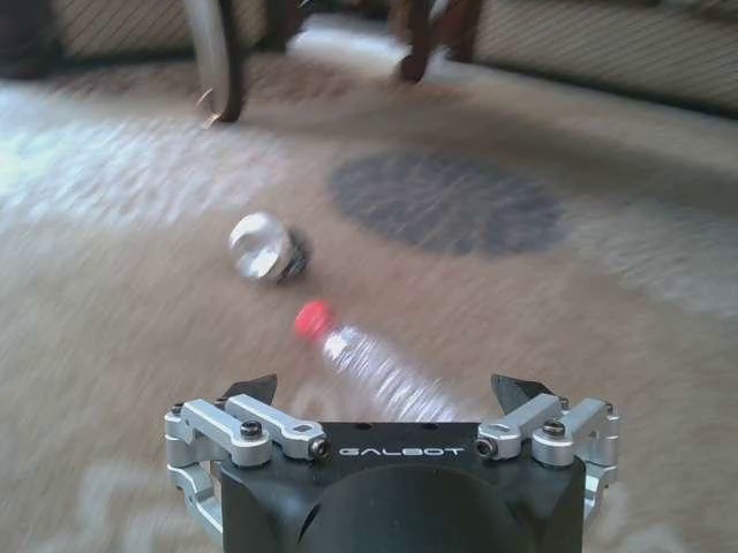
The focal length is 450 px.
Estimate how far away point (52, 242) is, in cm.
49.5
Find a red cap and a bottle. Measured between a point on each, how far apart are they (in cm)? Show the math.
Red cap: pixel (314, 322), depth ≈ 36.7 cm
Bottle: pixel (270, 252), depth ≈ 44.4 cm
Difference across the image ≈ 8.0 cm
Depth difference = 44.4 - 36.7 = 7.7 cm
Total distance = √(difference across the image² + depth difference²) = √(8.0² + 7.7²) = 11.1 cm
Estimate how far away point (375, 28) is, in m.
2.344
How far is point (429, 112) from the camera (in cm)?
107.9
